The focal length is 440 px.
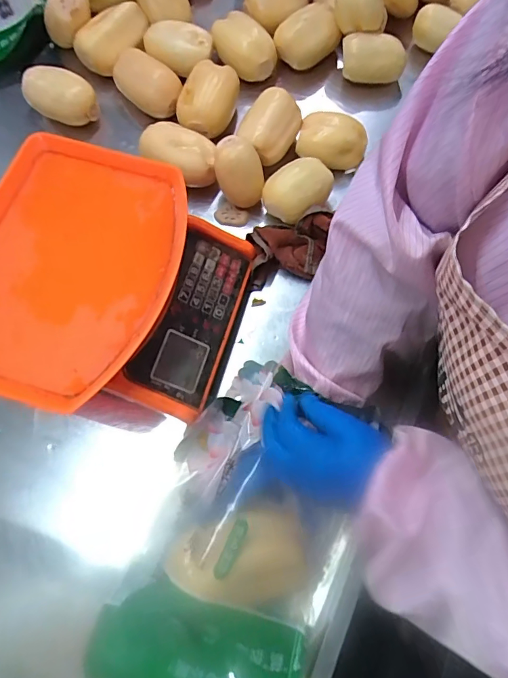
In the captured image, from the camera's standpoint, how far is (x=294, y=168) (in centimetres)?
56.8

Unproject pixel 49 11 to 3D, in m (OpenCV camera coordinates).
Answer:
(-0.294, -0.475, 0.645)

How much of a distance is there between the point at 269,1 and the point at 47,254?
523 mm

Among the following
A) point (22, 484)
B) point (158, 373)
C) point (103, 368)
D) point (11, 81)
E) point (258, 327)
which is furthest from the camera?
point (22, 484)

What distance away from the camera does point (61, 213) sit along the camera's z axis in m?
0.506

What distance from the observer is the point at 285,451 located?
37.9 cm

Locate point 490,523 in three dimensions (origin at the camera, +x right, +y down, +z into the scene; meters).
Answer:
(0.167, 0.129, 0.305)

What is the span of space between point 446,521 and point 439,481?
0.029m

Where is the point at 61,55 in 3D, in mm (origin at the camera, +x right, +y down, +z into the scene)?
(-305, -456, 716)

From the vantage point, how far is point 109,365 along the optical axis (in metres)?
0.446

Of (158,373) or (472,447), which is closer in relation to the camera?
(472,447)

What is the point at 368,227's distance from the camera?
372mm

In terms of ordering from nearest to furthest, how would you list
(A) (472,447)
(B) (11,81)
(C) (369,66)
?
(A) (472,447)
(C) (369,66)
(B) (11,81)

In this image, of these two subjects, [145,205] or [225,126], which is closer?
[145,205]

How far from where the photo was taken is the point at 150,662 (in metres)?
0.473

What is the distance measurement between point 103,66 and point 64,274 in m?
0.389

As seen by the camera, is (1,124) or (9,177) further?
(1,124)

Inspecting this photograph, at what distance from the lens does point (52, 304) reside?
0.481 metres

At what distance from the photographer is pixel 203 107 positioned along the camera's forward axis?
2.030ft

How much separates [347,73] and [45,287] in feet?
1.768

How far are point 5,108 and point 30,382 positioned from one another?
0.495 metres

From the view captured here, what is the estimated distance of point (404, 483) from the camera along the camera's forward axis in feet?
1.086

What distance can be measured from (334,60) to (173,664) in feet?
2.740
